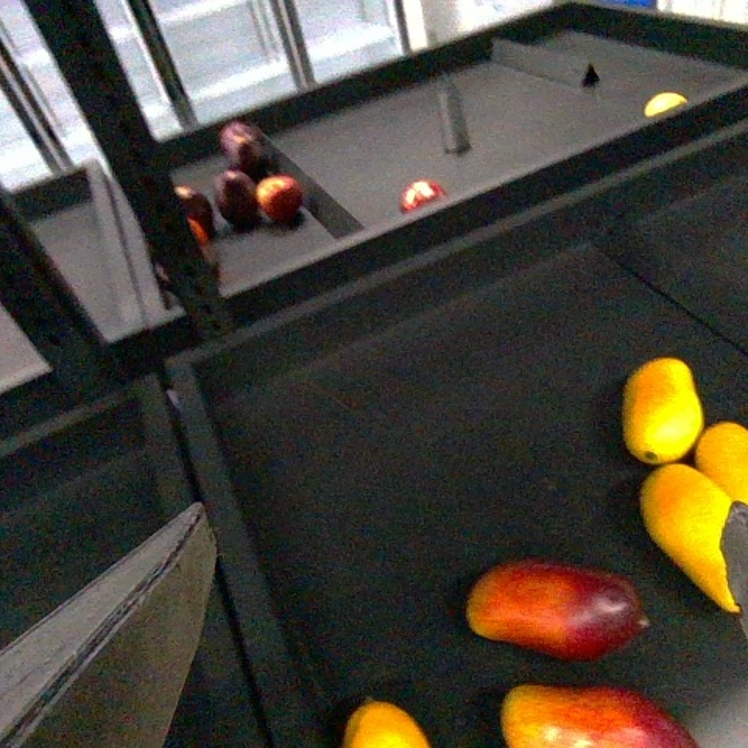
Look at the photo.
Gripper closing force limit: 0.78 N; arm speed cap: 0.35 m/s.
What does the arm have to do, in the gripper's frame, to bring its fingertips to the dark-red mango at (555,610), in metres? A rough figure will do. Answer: right 0.09 m / down 0.27 m / forward 0.21 m
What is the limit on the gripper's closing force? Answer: 0.78 N
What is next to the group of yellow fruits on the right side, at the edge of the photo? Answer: A grey gripper finger tip is next to the yellow fruits at the right edge.
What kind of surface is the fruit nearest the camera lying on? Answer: A flat black tray or bin
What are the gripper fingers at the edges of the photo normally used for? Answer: Grasping and picking up objects
